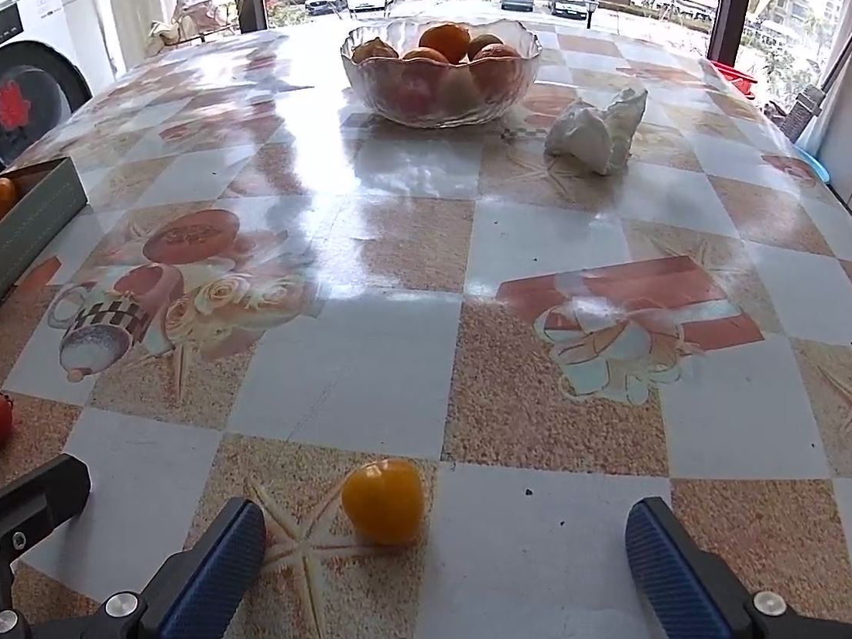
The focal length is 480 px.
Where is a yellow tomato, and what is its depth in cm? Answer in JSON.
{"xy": [382, 500], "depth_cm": 10.3}
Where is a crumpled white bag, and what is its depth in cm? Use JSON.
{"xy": [600, 129], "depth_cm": 19.2}
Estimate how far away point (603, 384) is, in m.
0.142
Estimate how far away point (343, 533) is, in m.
0.115
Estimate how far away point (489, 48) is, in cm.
23.1
